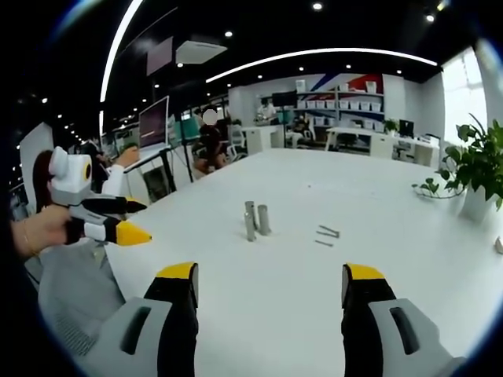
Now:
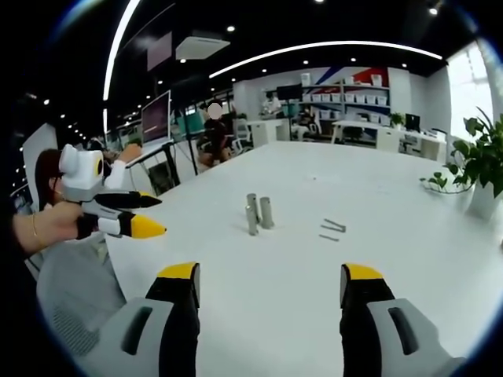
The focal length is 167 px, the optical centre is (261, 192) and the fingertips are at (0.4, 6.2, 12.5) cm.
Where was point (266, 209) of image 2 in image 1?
[264, 216]
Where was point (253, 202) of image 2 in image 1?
[251, 209]
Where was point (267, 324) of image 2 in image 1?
[266, 325]
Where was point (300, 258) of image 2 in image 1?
[297, 263]
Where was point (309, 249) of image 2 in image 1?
[305, 254]
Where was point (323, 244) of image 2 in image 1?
[318, 250]
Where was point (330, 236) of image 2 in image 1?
[325, 242]
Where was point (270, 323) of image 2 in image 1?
[269, 325]
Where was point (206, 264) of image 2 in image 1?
[204, 269]
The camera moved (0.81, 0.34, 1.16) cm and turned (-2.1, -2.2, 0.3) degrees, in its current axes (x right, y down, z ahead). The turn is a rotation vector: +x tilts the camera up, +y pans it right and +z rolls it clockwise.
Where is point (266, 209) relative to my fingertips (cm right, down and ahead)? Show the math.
Same point in image 1: (264, 216)
Lens distortion: small
With the camera's turn undone = (264, 216) rotated by (2.1, 2.2, -0.3) degrees = (271, 210)
Shift in x = 271 - 266 = 5 px, too small to triangulate
Depth by eye ≈ 32.2 cm
Right of the camera = (x - centre x) · depth / focal length = (266 - 261) · 32.2 / 167 = 1.0 cm
Down from the camera = (y - centre y) · depth / focal length = (209 - 192) · 32.2 / 167 = 3.3 cm
Offset = (right, down, depth) - fingertips = (1.0, 3.3, 32.2) - (0.4, 6.2, 12.5) = (0.6, -2.9, 19.7) cm
Between the fingers? no
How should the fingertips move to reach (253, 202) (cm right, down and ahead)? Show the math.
Same point in image 1: (251, 209)
Lens distortion: small
With the camera's turn undone = (251, 209) rotated by (2.1, 2.2, -0.3) degrees = (258, 203)
Shift in x = 258 - 253 = 5 px, too small to triangulate
Depth by eye ≈ 33.9 cm
Right of the camera = (x - centre x) · depth / focal length = (253 - 261) · 33.9 / 167 = -1.6 cm
Down from the camera = (y - centre y) · depth / focal length = (202 - 192) · 33.9 / 167 = 2.0 cm
Offset = (right, down, depth) - fingertips = (-1.6, 2.0, 33.9) - (0.4, 6.2, 12.5) = (-2.0, -4.2, 21.4) cm
Between the fingers? no
